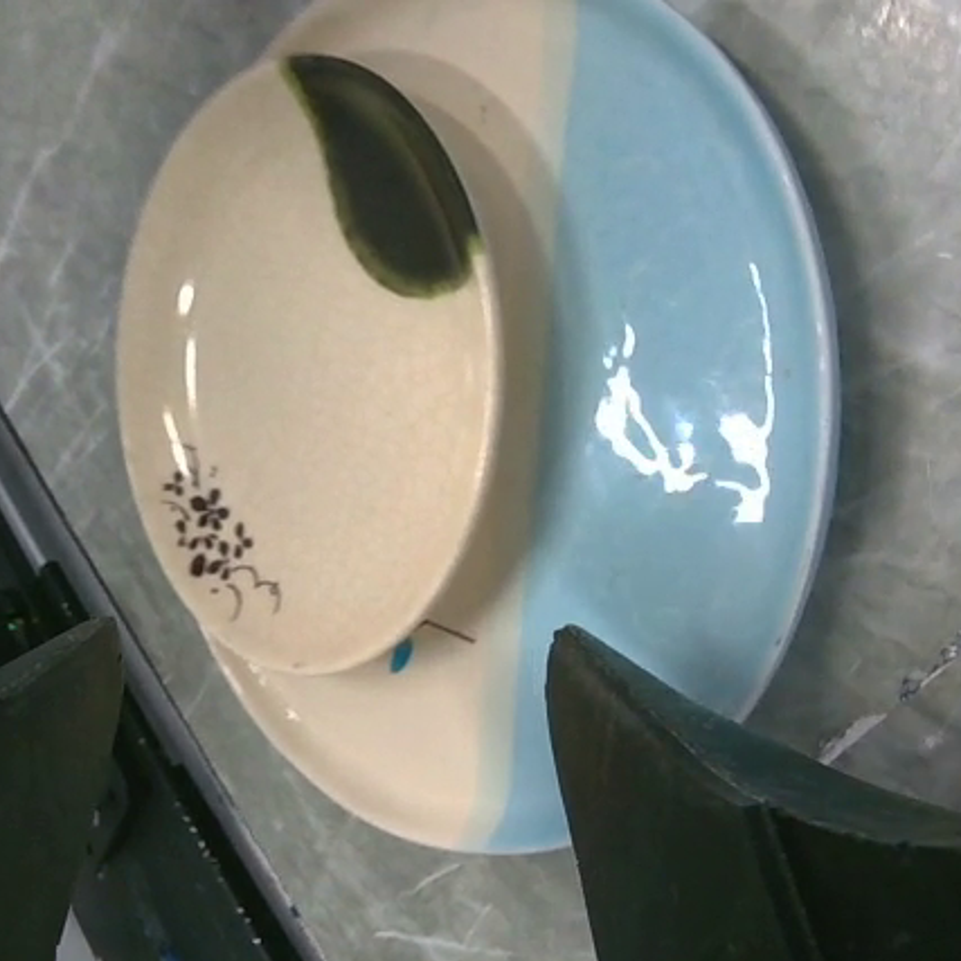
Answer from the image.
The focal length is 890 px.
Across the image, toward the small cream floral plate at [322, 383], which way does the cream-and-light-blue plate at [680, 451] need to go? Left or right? left
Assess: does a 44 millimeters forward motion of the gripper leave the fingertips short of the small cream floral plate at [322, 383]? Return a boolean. true
